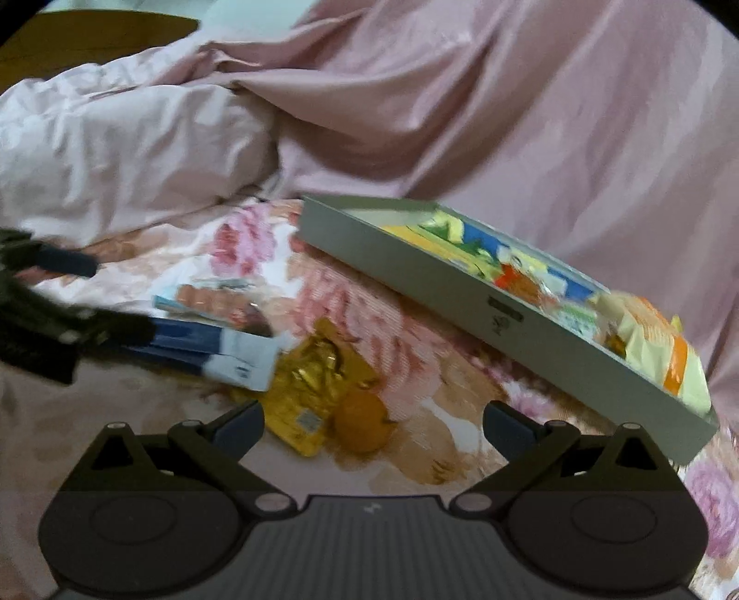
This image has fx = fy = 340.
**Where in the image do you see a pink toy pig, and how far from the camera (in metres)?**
Not in view.

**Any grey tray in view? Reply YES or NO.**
YES.

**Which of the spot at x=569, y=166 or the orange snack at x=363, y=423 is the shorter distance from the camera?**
orange snack at x=363, y=423

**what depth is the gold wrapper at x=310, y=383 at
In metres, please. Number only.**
0.210

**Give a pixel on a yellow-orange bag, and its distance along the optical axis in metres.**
x=656, y=342, 0.158 m

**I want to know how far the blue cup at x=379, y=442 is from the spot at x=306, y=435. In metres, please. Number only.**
Not in frame.

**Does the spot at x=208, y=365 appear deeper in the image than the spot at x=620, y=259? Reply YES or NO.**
NO.

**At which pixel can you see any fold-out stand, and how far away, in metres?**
No fold-out stand visible.

